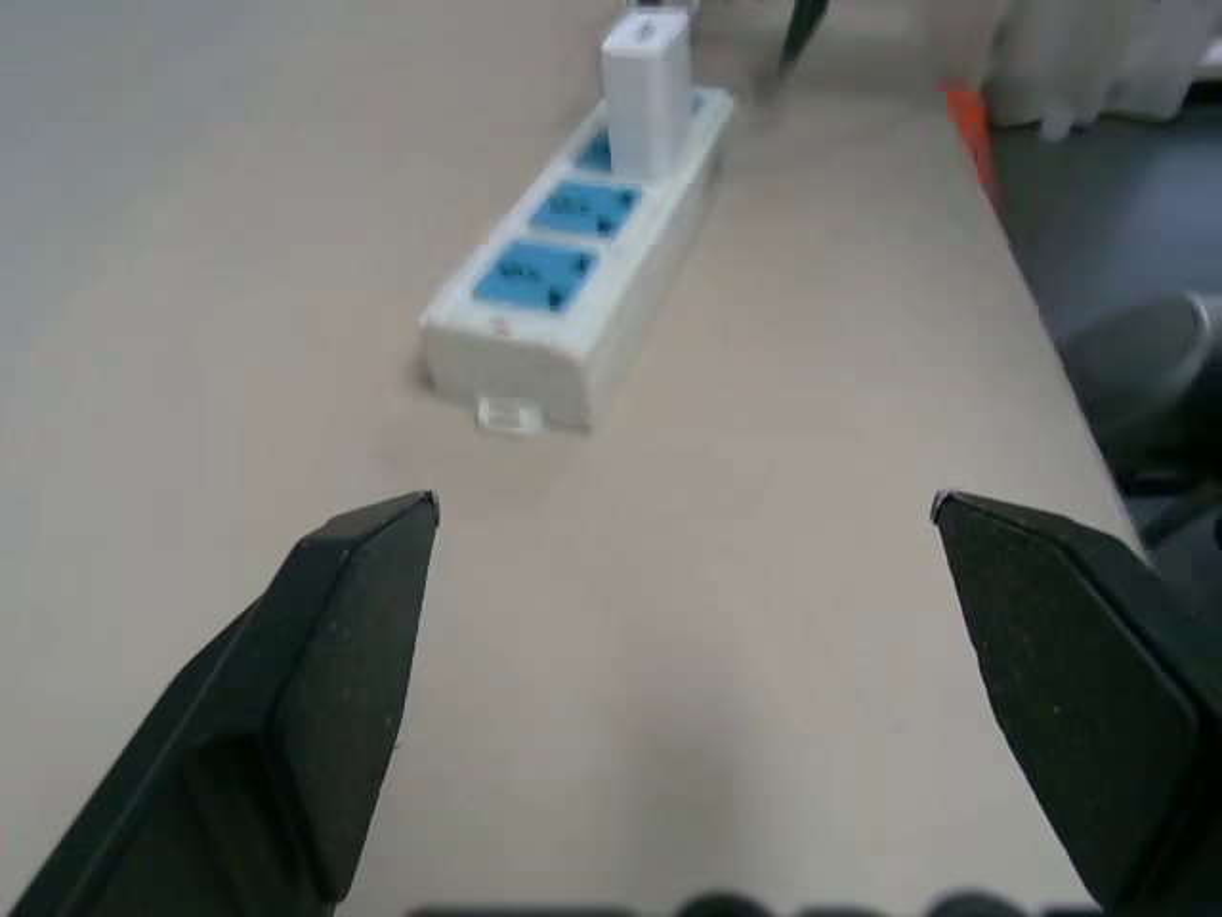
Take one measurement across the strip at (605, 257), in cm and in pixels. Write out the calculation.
Physical span ≈ 6.1 cm
Opposite edges: (515, 206), (665, 291)
Apparent span = √((665 − 515)² + (291 − 206)²) = 172 px
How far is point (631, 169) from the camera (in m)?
0.274
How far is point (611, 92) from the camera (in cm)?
25.8
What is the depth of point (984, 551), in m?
0.090
